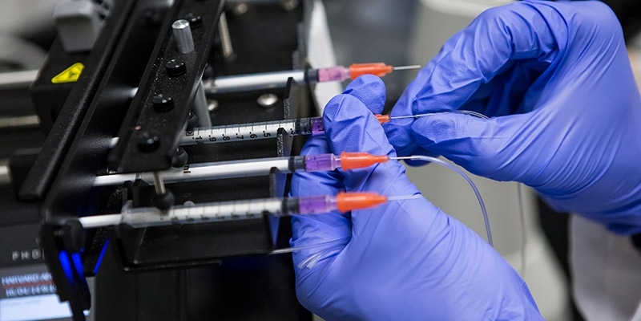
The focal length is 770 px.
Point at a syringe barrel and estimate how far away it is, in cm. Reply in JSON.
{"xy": [203, 213], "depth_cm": 27.4}
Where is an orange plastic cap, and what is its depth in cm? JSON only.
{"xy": [357, 201], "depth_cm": 27.8}
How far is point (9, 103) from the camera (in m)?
0.396
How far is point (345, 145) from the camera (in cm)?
30.8
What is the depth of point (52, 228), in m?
0.260
